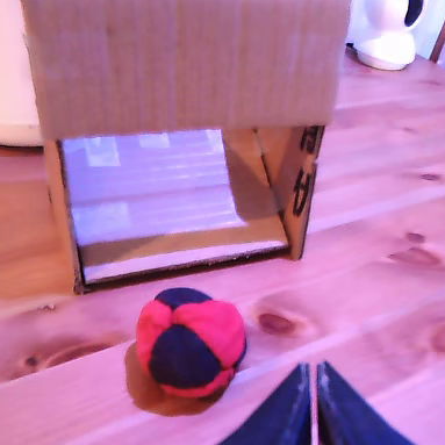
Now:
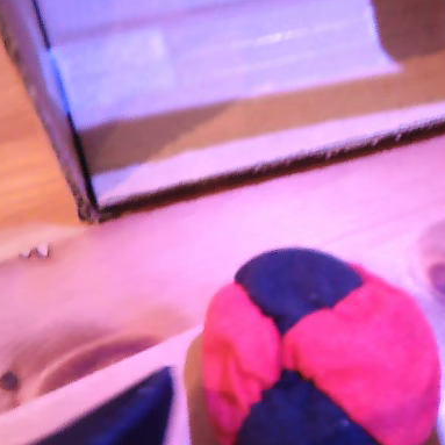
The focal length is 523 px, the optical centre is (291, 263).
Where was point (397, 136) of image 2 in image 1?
[247, 255]
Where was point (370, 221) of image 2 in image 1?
[230, 295]
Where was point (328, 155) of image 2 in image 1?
[210, 263]
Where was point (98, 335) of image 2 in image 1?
[79, 342]
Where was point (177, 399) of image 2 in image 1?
[121, 368]
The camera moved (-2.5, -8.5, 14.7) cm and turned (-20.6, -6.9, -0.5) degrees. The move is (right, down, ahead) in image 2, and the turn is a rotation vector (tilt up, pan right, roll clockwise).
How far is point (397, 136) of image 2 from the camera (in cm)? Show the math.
Match in image 1: (247, 255)
Lens distortion: small
Without the rotation = (247, 255) rotated by (20.6, 6.9, 0.5) degrees = (311, 57)
Disparity in x = 311 - 397 = -86 px
Pixels from centre = 311 - 291 = 20 px
Depth = (focal length * move right - pixels from centre * move ahead) / disparity = (523 * (-2.5) - 20 * 14.7) / (-86) = (-1307.5 - 294) / (-86) = -1601.5 / (-86) = 18.6 cm
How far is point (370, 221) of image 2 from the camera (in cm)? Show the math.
Match in image 1: (230, 295)
Lens distortion: small
Without the rotation = (230, 295) rotated by (20.6, 6.9, 0.5) degrees = (293, 102)
Disparity in y = 102 - 221 = -119 px
Pixels from centre = 102 - 263 = -161 px
Depth = (focal length * move down - pixels from centre * move ahead) / disparity = (523 * (-8.5) - (-161) * 14.7) / (-119) = (-4445.5 - (-2366.7)) / (-119) = -2078.8 / (-119) = 17.5 cm
